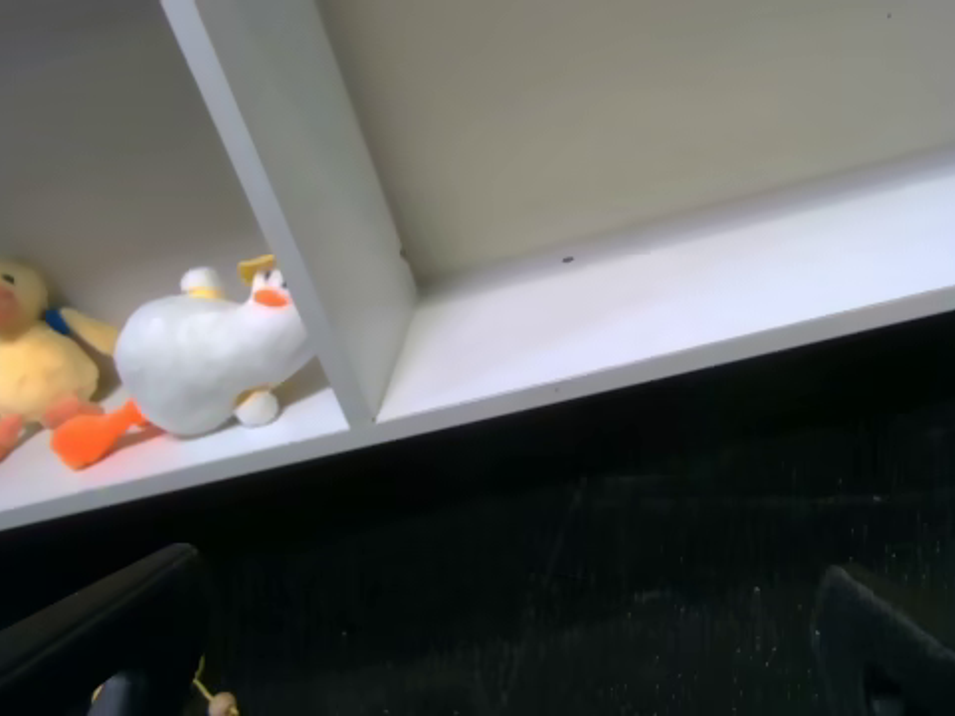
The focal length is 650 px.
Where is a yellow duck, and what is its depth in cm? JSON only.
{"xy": [34, 368], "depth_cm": 41.2}
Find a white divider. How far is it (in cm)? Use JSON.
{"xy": [255, 40], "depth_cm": 29.2}
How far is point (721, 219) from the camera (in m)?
0.453
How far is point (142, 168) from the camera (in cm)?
41.7
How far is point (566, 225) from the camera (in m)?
0.484
